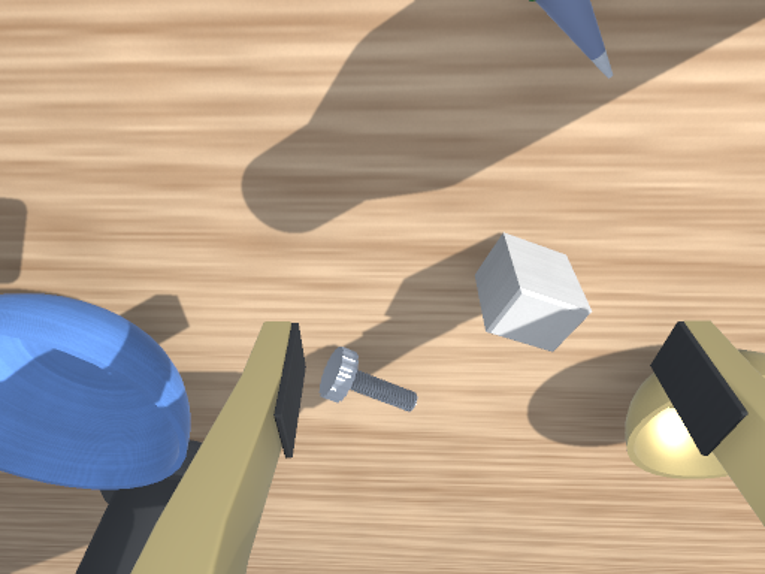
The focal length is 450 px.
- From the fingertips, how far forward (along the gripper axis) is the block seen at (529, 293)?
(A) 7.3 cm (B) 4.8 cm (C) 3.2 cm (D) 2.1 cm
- D
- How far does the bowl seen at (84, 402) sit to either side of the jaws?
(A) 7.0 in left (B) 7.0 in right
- A
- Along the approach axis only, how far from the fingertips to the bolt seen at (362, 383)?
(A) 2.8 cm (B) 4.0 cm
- B
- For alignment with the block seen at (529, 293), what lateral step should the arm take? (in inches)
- 0.7 in right
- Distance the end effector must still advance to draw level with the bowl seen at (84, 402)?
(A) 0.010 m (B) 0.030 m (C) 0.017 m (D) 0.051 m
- D
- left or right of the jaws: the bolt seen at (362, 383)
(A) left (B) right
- A
